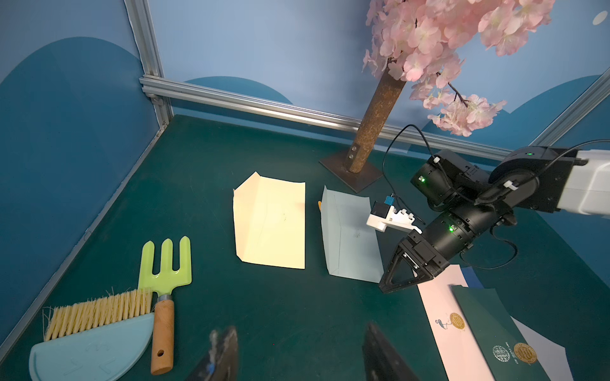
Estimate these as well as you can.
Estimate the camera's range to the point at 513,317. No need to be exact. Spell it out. Forty centimetres.
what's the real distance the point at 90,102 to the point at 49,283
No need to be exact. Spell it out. Twenty-eight centimetres.
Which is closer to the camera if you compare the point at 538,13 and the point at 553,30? The point at 538,13.
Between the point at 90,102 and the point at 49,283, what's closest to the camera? The point at 49,283.
